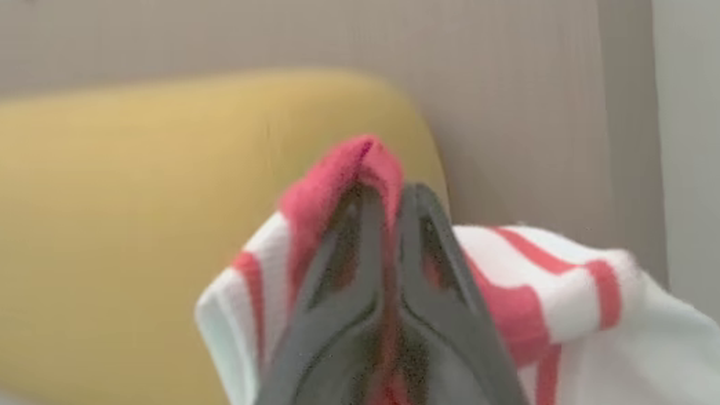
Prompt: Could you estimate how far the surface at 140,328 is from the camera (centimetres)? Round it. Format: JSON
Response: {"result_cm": 67}

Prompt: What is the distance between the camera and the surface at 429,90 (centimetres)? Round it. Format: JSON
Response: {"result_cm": 78}

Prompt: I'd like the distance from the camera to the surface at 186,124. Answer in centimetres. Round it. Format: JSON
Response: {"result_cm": 60}

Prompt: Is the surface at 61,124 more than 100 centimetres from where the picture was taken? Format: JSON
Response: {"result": false}

